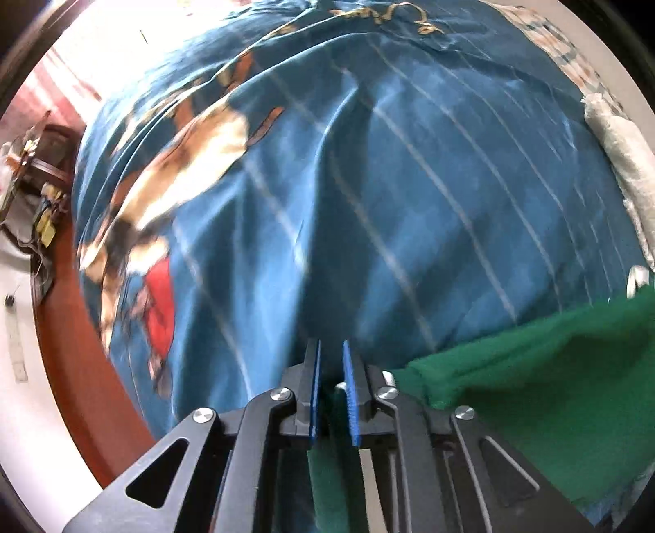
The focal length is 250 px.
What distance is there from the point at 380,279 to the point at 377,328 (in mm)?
29

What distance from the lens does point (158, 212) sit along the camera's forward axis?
149mm

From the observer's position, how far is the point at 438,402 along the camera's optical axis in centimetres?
11.7

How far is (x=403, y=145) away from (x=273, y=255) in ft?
0.412

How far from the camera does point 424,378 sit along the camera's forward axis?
0.406 feet

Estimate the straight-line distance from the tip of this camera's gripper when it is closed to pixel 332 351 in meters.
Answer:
0.007

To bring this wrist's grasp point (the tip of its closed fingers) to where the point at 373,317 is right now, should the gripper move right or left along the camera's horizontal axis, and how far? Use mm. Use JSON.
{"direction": "right", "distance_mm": 25}

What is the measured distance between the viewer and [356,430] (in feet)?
0.229

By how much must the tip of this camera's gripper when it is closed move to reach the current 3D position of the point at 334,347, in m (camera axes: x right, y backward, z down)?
(0.002, -0.004, 0.004)

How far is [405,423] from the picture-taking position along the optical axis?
66 millimetres

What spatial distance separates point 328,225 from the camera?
14.7 centimetres

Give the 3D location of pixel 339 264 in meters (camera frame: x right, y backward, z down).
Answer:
(0.005, -0.144, -0.007)

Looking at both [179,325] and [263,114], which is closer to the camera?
[179,325]

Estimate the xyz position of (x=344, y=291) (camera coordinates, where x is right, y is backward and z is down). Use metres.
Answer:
(0.008, -0.142, 0.008)

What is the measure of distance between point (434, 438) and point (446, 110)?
24.6 cm

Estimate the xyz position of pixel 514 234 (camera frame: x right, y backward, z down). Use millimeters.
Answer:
(145, -156, -34)

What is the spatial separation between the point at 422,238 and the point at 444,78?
20.2cm

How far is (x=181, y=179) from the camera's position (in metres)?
0.153

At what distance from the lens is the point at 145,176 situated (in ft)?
0.496

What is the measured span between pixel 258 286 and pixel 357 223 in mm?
70

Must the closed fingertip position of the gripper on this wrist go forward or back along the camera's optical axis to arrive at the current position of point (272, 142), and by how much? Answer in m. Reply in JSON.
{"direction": "forward", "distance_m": 0.029}

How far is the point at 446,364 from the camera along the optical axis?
0.125 metres

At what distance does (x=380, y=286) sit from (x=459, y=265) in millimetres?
58
